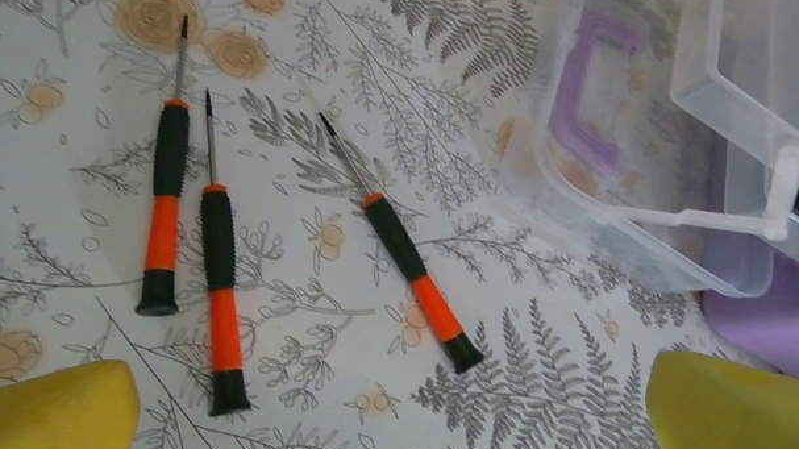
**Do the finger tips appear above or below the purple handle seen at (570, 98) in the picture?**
below

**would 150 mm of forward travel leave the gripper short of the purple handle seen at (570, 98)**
yep

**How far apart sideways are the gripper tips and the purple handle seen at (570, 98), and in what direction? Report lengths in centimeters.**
right by 12.3

